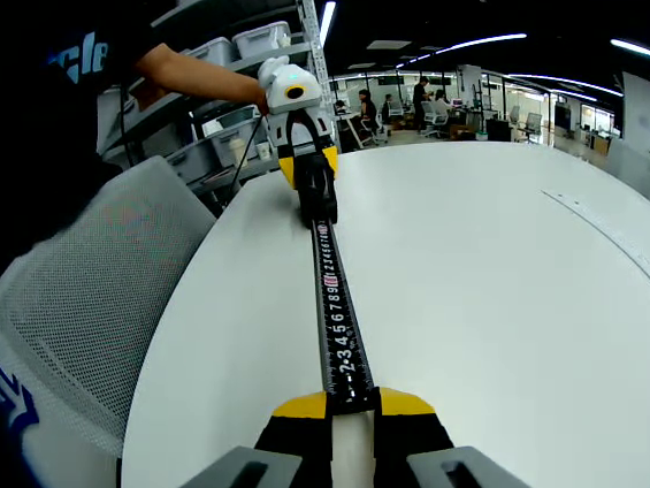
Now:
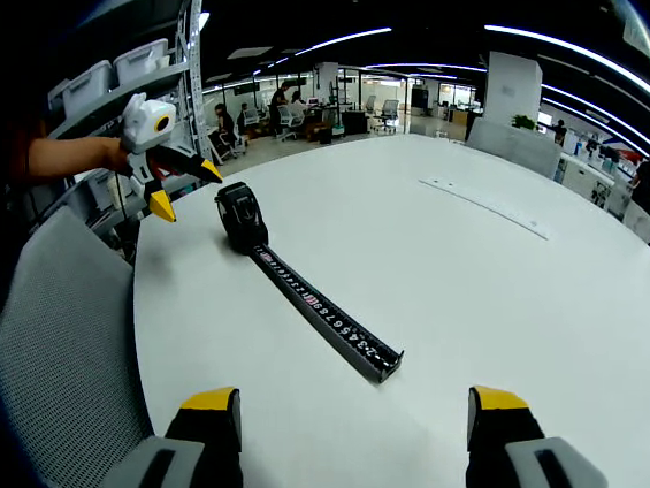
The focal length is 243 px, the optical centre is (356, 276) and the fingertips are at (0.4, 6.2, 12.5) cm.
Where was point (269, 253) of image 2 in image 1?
[328, 229]
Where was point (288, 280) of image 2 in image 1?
[325, 255]
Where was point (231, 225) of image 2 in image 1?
[302, 192]
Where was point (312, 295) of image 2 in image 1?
[337, 277]
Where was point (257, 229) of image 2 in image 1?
[325, 202]
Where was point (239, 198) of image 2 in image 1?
[311, 165]
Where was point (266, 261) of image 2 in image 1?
[319, 237]
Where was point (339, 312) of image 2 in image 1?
[349, 306]
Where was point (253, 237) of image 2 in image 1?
[320, 211]
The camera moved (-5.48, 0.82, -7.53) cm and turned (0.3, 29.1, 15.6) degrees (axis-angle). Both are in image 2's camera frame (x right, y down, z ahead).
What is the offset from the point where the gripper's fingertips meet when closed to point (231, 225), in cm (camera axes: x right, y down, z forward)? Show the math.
Same point in image 1: (302, 192)
Lens distortion: too large to triangulate
Depth: about 28.8 cm
Right of the camera: about -16.6 cm
Down from the camera: about -6.8 cm
Offset = (right, down, depth) - fingertips = (-16.6, -6.8, 28.8) - (0.4, 6.2, 12.5) = (-17.0, -13.0, 16.3) cm
Would the fingertips close on that exact spot? no
